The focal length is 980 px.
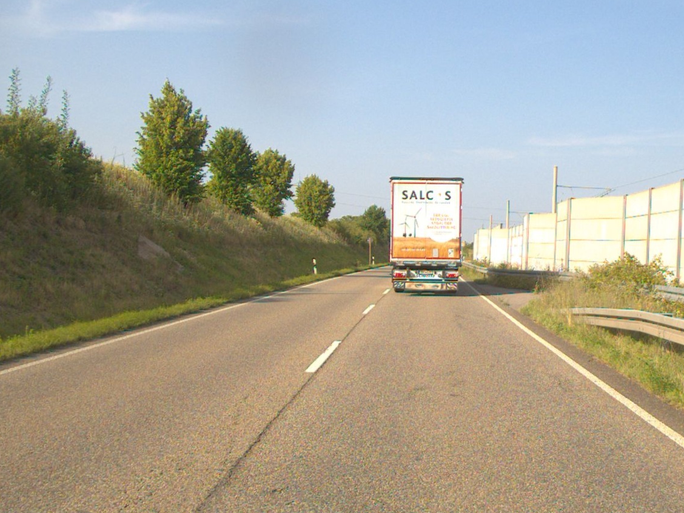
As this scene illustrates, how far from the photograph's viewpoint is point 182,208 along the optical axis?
172 ft

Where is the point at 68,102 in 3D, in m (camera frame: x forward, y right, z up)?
(31.15, -8.37, 4.51)

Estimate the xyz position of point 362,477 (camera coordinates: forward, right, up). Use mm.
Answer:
(6746, 141, -1445)

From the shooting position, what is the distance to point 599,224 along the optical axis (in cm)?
4663

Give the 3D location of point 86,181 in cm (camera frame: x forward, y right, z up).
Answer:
(3418, -859, 244)

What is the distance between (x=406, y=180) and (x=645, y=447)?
26615 millimetres

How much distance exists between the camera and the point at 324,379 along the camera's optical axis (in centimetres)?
1184

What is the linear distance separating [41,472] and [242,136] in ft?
208

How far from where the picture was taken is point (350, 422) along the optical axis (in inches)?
352

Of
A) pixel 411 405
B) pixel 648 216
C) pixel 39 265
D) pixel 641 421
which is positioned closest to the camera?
pixel 641 421

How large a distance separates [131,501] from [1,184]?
2189 cm

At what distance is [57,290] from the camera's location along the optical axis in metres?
24.0

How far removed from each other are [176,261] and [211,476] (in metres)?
30.5

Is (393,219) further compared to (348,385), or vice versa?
(393,219)

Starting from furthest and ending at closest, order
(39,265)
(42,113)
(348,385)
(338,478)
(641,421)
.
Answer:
(42,113) > (39,265) > (348,385) > (641,421) > (338,478)

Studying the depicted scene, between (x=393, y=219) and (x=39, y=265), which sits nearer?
(x=39, y=265)

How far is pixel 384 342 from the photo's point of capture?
16.9m

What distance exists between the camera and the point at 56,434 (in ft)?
27.3

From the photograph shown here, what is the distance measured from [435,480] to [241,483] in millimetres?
1301

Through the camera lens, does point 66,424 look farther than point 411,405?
No

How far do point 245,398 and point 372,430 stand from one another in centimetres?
236

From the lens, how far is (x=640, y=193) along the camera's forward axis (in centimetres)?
4140

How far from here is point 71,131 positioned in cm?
3542
